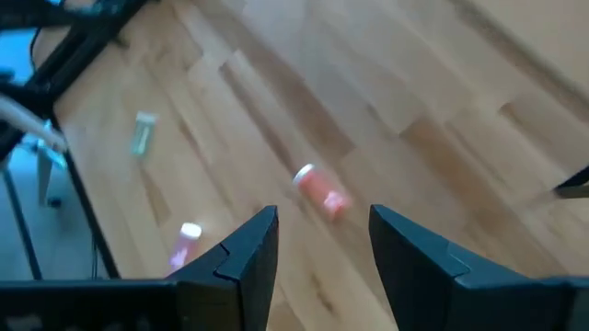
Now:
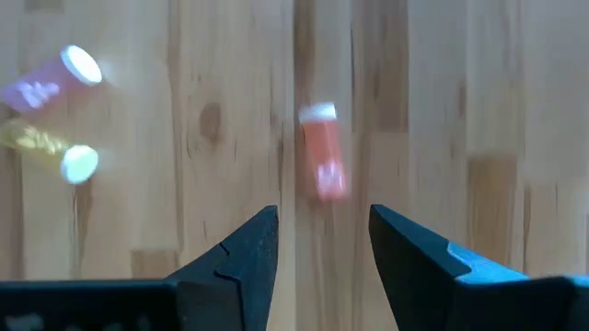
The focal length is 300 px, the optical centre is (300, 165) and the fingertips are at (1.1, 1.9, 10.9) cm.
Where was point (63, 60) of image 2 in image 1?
[181, 234]
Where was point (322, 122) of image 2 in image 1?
[310, 176]
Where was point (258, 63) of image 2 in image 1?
[263, 172]
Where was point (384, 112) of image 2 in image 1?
[337, 148]
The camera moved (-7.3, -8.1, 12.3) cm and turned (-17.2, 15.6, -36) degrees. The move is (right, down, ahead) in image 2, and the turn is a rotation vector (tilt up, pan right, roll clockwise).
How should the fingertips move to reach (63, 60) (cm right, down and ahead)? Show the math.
Match in image 1: (181, 234)
Lens distortion: small, but the point shifts too little to triangulate reliably
Depth ≈ 21.3 cm
Right of the camera ≈ -17.2 cm
Down from the camera ≈ -7.6 cm
Offset = (right, down, depth) - fingertips = (-17.2, -7.6, 21.3) - (1.1, 1.9, 10.9) = (-18.3, -9.5, 10.4) cm
Would closing now pinch that exact spot? no
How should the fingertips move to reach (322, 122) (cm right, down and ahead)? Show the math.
Match in image 1: (310, 176)
Lens distortion: small
With the camera's turn undone = (310, 176) rotated by (17.2, -15.6, 36) degrees = (251, 66)
Disparity in x = 251 - 322 = -71 px
Pixels from centre = 251 - 300 = -49 px
Depth = (focal length * move right - pixels from centre * move ahead) / disparity = (300 * (-7.3) - (-49) * 12.3) / (-71) = (-2190 - (-602.7)) / (-71) = -1587.3 / (-71) = 22.4 cm
Right of the camera = (x - centre x) * depth / focal length = (322 - 300) * 22.4 / 300 = 1.6 cm
Down from the camera = (y - centre y) * depth / focal length = (122 - 165) * 22.4 / 300 = -3.2 cm
Offset = (right, down, depth) - fingertips = (1.6, -3.2, 22.4) - (1.1, 1.9, 10.9) = (0.5, -5.1, 11.5) cm
Would closing now pinch that exact spot? no
